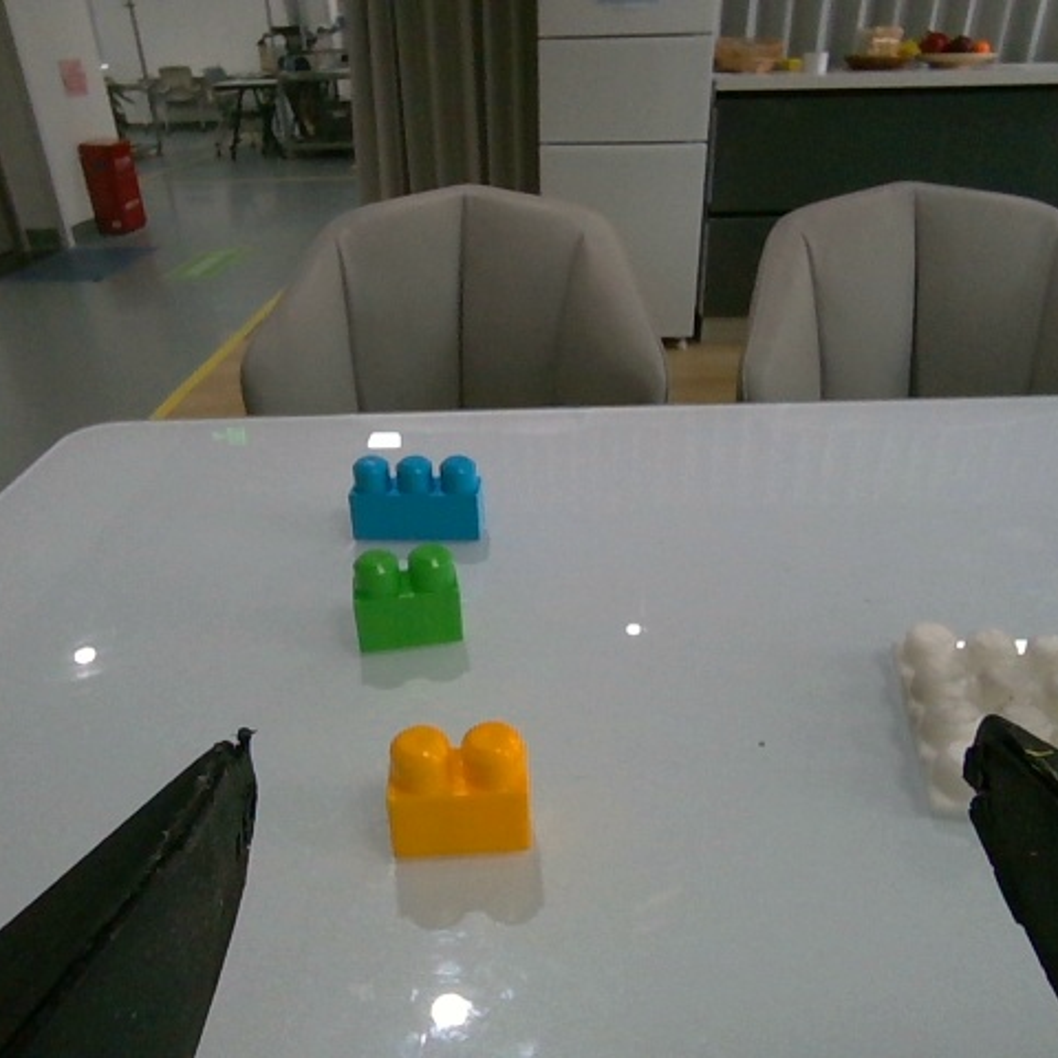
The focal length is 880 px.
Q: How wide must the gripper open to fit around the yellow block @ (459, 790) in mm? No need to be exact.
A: 63 mm.
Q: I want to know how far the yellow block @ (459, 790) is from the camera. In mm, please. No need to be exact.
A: 385 mm.
